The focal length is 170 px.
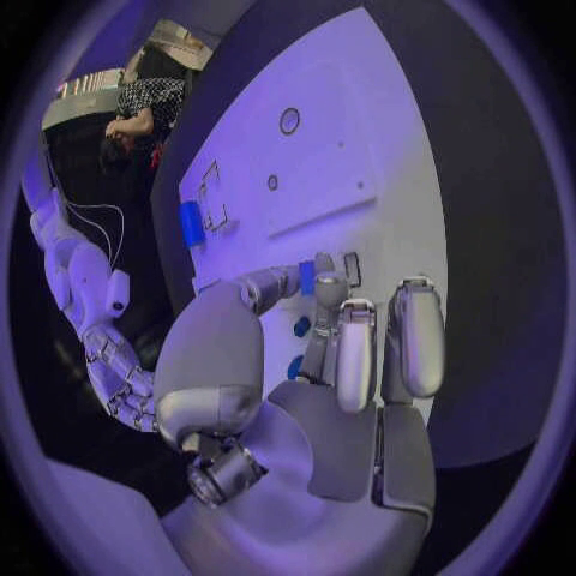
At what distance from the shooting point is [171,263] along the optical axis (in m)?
0.416

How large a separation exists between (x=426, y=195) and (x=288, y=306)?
157 millimetres

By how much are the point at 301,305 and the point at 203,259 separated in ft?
0.658

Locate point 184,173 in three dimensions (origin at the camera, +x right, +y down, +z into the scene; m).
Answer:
(-0.211, -0.184, 0.255)

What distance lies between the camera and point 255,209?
170 mm

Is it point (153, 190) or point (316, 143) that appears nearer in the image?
point (316, 143)

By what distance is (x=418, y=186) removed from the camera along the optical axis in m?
0.086

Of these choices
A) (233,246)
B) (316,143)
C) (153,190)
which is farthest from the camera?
(153,190)

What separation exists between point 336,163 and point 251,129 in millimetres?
106

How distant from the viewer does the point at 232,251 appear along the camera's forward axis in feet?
0.693

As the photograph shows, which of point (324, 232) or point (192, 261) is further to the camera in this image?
point (192, 261)

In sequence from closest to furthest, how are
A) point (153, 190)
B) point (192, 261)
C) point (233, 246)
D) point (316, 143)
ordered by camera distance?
point (316, 143) → point (233, 246) → point (192, 261) → point (153, 190)

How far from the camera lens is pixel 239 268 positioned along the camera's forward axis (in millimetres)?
210

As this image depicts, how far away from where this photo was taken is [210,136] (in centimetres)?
18.7

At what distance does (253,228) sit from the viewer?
0.179 m

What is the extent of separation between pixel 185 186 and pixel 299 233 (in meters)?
0.261

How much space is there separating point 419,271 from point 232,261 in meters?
0.213

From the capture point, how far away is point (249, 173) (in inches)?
6.37

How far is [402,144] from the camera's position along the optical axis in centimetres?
8.4

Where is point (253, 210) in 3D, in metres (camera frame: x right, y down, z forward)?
(-0.040, -0.069, 0.172)

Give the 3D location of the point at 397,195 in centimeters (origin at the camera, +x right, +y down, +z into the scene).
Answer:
(7.8, -5.4, 9.6)

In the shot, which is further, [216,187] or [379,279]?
[216,187]

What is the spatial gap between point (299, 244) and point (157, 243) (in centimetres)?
59.2
